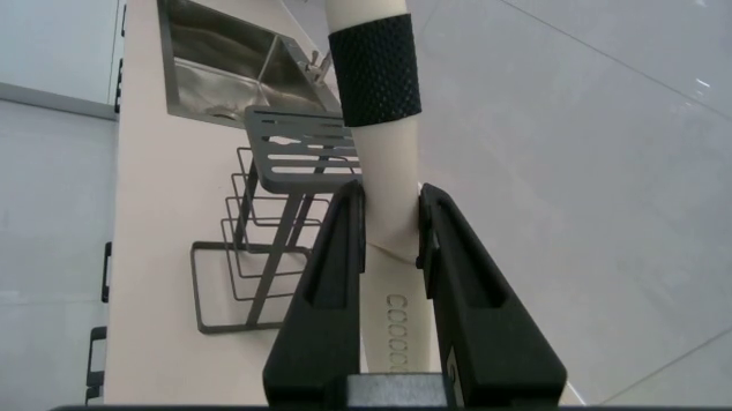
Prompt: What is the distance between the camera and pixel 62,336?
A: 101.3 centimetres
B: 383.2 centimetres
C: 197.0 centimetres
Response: A

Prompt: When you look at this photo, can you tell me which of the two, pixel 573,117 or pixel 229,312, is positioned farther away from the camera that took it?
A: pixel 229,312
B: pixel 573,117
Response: B

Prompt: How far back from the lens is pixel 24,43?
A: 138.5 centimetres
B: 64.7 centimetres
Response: A

